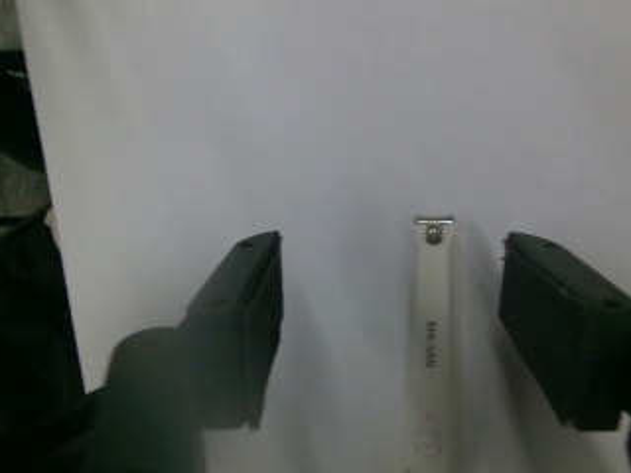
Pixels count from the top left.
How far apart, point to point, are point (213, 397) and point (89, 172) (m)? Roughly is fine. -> 0.14
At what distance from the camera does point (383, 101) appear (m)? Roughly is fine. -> 0.14
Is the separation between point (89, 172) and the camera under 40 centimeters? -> Yes.
